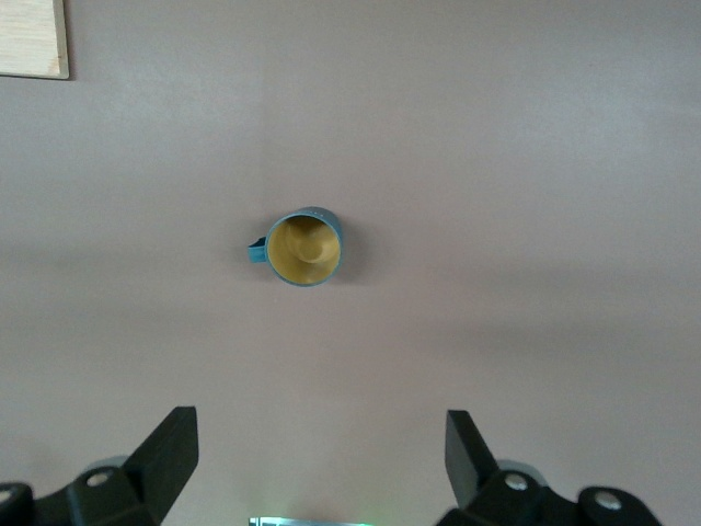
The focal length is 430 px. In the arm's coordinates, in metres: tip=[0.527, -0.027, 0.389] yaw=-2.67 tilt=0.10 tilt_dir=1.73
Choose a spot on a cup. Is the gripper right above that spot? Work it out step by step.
Cup: pixel (300, 247)
Going straight down, the gripper lands at: (351, 246)
Gap right in the image ≈ -0.065 m
Gap up in the image ≈ 0.000 m
Image right, in the arm's axes = (cos(yaw), sin(yaw)) = (cos(-2.67), sin(-2.67)) = (-0.891, -0.454)
Image up, in the arm's axes = (-sin(yaw), cos(yaw)) = (0.454, -0.891)
Move = gap right × image right + gap up × image up = -0.065 × (-0.891, -0.454) + 0.000 × (0.454, -0.891) = (0.058, 0.030) m
Goal = tip + move = (0.527, -0.027) + (0.058, 0.030) = (0.585, 0.003) m
Length of the move = √(0.058² + 0.030²) = 0.065 m
Lined up (within 0.02 m)? 0.065 ≥ 0.02, so no
